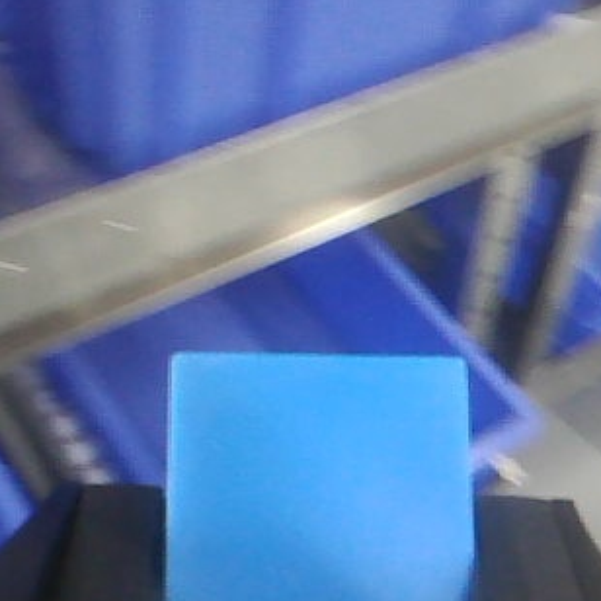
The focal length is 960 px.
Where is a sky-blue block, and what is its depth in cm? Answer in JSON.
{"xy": [320, 508], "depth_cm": 11.7}
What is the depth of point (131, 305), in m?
0.571
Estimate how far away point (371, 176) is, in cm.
63.7
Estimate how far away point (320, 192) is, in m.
0.615
